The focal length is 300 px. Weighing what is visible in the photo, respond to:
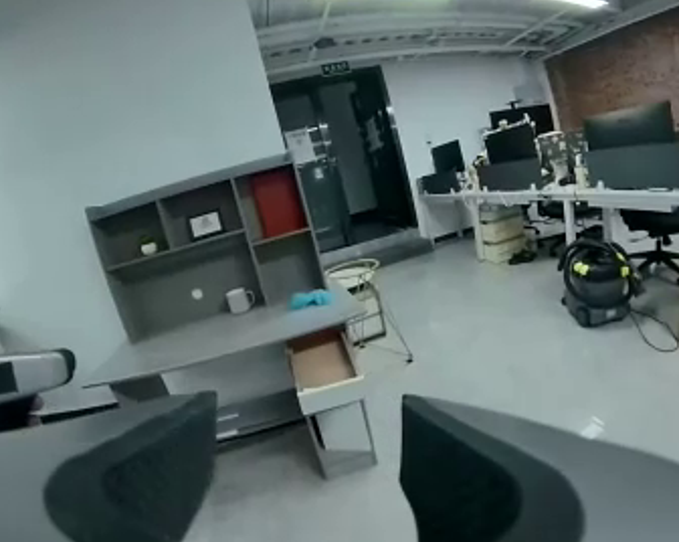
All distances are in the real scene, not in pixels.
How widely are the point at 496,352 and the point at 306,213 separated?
1.424 m

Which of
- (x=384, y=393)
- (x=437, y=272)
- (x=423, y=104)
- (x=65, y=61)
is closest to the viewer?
(x=65, y=61)

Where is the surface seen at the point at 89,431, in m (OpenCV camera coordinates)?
(-0.065, 0.045, 0.062)

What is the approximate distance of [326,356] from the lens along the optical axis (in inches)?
41.79

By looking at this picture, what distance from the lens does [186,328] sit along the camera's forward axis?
122.8 cm

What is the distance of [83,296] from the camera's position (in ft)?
3.781

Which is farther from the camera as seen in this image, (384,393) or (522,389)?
(384,393)

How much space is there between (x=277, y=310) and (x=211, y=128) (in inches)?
33.06

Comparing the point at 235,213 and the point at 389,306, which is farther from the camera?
the point at 389,306

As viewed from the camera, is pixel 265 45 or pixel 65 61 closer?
pixel 65 61

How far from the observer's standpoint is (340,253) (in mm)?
4254

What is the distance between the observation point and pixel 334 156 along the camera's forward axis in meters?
4.140

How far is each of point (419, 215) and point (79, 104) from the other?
412.4 centimetres

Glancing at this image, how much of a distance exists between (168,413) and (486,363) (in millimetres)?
1940

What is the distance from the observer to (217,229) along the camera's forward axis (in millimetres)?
1248

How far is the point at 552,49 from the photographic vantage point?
149.39 inches

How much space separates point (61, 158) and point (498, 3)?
4.556 metres

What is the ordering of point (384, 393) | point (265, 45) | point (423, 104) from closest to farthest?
point (384, 393) → point (265, 45) → point (423, 104)

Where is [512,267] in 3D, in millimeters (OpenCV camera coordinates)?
(1750, -13, 2941)

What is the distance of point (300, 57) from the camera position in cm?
323.5

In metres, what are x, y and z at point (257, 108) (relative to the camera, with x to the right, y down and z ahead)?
(-0.352, -0.720, 1.210)

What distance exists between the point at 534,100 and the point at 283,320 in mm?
5715

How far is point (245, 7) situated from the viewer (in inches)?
43.20
